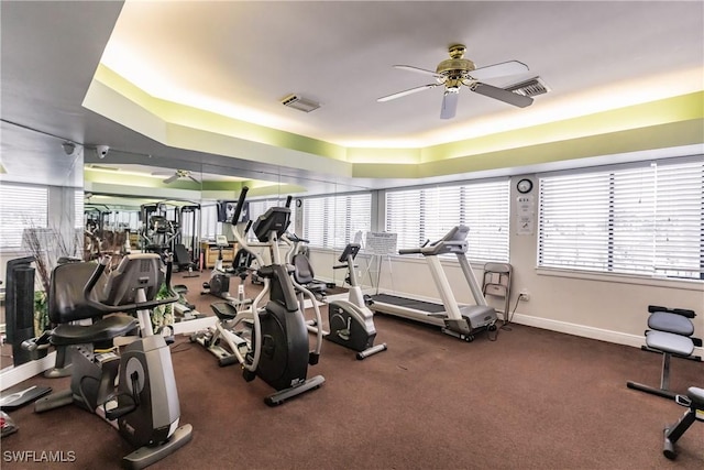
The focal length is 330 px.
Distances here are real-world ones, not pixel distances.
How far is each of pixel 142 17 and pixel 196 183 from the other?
8.58 feet

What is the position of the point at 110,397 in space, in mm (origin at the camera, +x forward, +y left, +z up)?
(2348, 1729, -1166)

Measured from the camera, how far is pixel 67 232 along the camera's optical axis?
3488 millimetres

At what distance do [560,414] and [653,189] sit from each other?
126 inches

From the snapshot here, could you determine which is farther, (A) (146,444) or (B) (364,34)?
(B) (364,34)

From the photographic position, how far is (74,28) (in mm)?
1546

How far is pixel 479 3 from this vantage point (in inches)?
79.7

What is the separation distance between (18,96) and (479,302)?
5.16 meters

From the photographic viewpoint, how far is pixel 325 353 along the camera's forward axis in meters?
3.66

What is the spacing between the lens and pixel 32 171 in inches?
130

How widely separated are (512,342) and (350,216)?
3720 millimetres

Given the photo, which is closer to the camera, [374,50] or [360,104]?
[374,50]

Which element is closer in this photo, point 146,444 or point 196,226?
point 146,444

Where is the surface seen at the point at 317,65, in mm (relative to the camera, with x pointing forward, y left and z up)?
(2834, 299, 1464)

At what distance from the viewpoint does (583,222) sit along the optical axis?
455 centimetres

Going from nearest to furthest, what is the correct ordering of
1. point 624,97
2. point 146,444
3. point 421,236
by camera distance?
point 146,444 < point 624,97 < point 421,236

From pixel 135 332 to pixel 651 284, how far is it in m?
5.83

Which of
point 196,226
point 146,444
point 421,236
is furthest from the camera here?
point 421,236

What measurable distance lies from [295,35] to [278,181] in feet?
10.2

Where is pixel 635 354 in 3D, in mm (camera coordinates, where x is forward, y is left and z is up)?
(3773, -3259, -1380)

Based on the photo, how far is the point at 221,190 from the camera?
194 inches

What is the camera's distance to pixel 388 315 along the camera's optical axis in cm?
542

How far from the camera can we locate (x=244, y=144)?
426 centimetres
